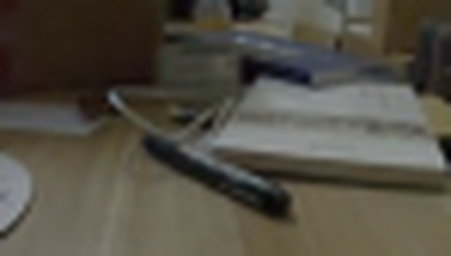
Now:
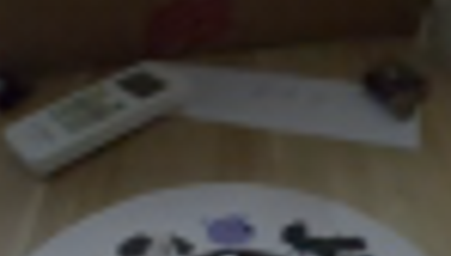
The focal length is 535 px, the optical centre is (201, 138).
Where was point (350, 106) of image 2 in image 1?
[61, 116]
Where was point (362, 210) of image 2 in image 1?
[16, 158]
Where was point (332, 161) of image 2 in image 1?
[20, 138]
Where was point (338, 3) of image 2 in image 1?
[88, 56]
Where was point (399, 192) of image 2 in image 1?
[49, 151]
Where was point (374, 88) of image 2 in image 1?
[82, 104]
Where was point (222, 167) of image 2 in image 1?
out of view
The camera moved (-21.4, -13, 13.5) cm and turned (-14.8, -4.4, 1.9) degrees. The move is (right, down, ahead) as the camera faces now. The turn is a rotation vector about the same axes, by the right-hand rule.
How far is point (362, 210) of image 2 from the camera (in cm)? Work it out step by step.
Match in image 1: (16, 158)
Lens distortion: too large to triangulate
Depth by eye: about 29.2 cm
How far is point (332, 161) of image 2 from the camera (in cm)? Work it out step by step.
Match in image 1: (20, 138)
Lens distortion: too large to triangulate
Depth by eye: about 33.0 cm
